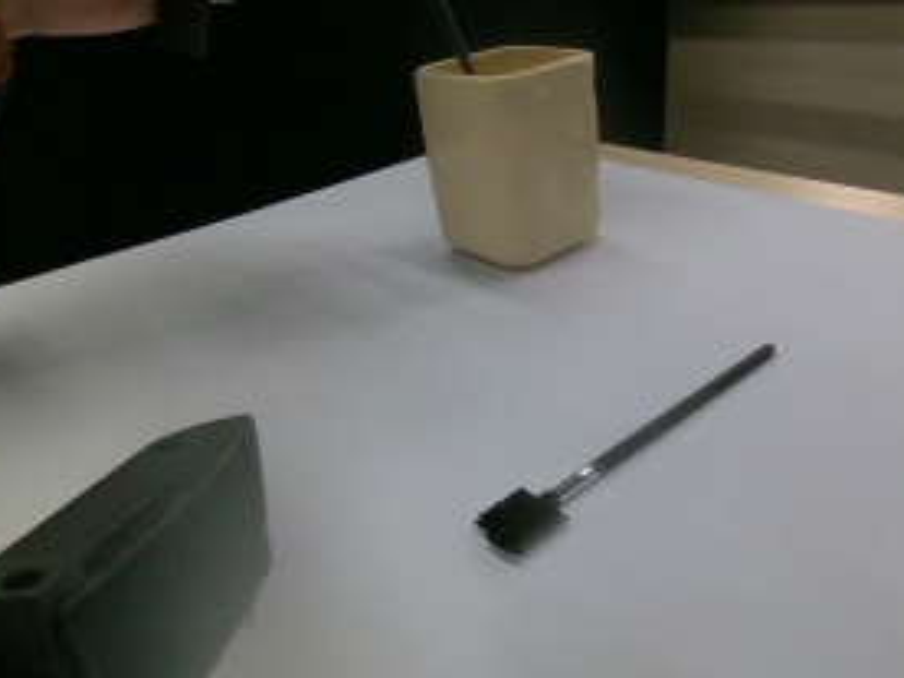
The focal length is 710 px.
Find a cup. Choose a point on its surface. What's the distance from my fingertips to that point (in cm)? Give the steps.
Where the fingertips would meet: pixel (598, 432), depth ≈ 11.2 cm
Cup: pixel (506, 116), depth ≈ 36.8 cm
Forward = object depth - fingertip depth = 36.8 - 11.2 = 25.6 cm
Right of the fingertips ≈ -2.8 cm
Down from the fingertips ≈ -14.9 cm
Distance = √(forward² + right² + down²) = √(25.6² + (-2.8)² + (-14.9)²) = 29.8 cm
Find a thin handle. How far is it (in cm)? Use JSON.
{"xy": [735, 375], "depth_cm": 30.6}
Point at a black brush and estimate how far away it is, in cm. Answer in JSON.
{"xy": [522, 515], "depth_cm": 24.5}
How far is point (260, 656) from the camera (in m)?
0.211
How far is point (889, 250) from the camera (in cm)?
39.6
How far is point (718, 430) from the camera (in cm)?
27.8
